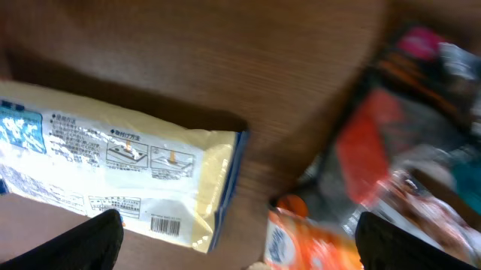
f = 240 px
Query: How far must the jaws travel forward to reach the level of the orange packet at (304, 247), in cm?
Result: 4.7 cm.
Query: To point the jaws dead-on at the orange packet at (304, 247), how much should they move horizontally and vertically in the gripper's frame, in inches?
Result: 1.8 in to the right, 2.7 in down.
